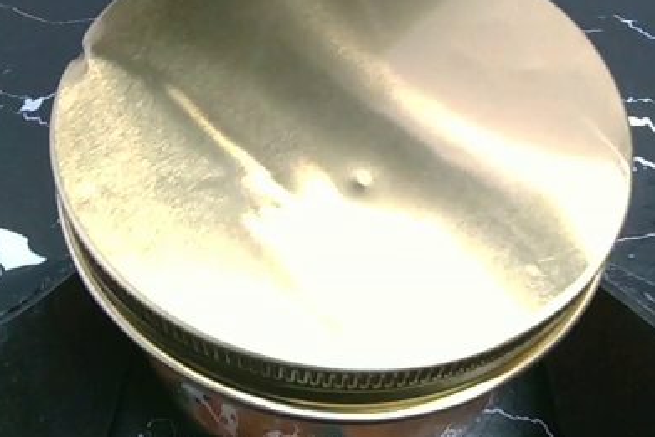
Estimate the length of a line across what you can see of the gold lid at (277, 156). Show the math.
Real size ≈ 7.7 cm
Edge pixels: (52, 156), (629, 156)
Size in the image = 629 - 52 = 577 px
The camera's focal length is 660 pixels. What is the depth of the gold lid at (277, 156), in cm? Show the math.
Depth = focal length * real size / size in the image = 660 * 7.7 / 577 = 8.8 cm
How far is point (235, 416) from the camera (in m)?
0.092
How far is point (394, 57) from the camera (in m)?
0.097
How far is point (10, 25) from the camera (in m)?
0.196
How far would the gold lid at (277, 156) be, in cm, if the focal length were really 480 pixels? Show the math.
Depth = focal length * real size / size in the image = 480 * 7.7 / 577 = 6.4 cm
